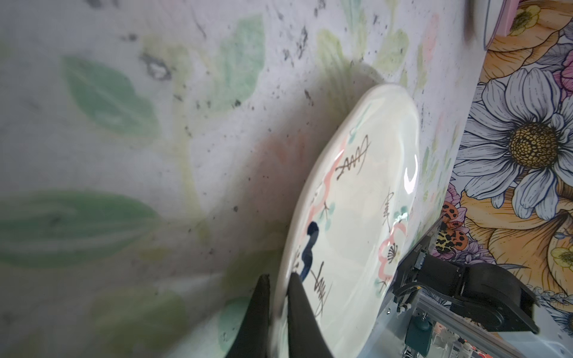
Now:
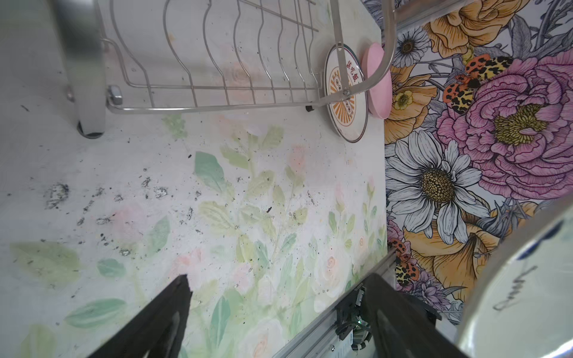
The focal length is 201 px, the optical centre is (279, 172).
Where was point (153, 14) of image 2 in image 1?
out of view
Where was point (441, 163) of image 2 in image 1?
[552, 116]
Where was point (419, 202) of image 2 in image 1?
[497, 164]
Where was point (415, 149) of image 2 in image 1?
[515, 95]
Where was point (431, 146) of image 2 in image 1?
[543, 92]
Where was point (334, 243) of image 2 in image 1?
[418, 192]
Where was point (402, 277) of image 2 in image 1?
[443, 245]
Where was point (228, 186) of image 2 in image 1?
[361, 24]
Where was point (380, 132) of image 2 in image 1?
[481, 62]
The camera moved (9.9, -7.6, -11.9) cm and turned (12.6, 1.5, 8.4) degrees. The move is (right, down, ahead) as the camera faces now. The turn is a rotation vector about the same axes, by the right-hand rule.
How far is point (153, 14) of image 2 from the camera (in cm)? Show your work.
Match in image 1: out of view, so can't triangulate
Depth ≈ 20.0 cm
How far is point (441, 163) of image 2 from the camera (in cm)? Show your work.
Match in image 1: (552, 116)
Lens distortion: small
Corrected for the turn = (552, 116) rotated by (-12.6, -1.5, -8.4) degrees = (517, 127)
Disparity in x = 517 - 441 = 76 px
Pixels from centre = 517 - 279 = 238 px
Depth = (focal length * move right - pixels from centre * move ahead) / disparity = (201 * 9.9 - 238 * (-11.9)) / 76 = (1989.9 - (-2832.2)) / 76 = 4822.1 / 76 = 63.4 cm
